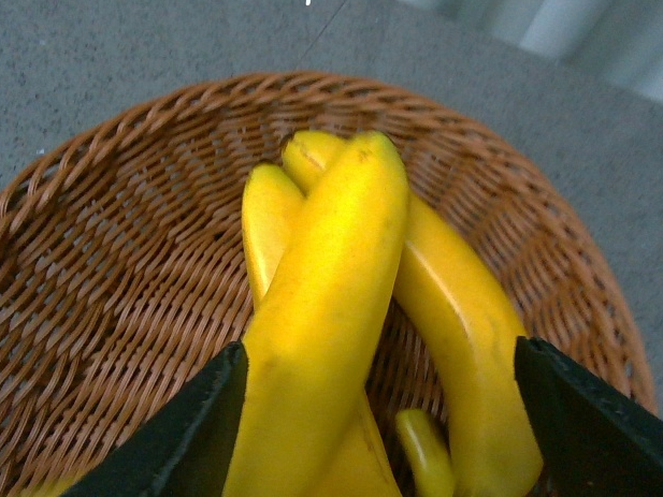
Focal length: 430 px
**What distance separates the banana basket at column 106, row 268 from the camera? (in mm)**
191 millimeters

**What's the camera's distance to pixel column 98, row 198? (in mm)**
185 millimeters

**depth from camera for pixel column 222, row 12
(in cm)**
32.8 centimeters

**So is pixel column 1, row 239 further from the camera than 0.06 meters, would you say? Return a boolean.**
true

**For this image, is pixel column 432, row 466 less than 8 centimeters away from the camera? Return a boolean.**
false

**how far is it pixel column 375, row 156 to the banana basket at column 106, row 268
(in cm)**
12.9 centimeters

